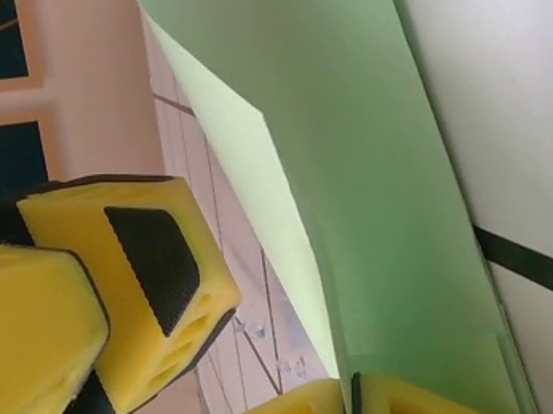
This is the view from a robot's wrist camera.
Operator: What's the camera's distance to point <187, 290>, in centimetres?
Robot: Looks like 12.8 cm.
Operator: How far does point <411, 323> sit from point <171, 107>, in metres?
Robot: About 0.390 m, straight-line.
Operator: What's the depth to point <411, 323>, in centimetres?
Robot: 9.5 cm from the camera.
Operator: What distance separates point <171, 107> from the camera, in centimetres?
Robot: Roughly 46.2 cm from the viewpoint.
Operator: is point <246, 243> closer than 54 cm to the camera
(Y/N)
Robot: Y.
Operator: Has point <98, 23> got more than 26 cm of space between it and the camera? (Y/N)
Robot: Y.
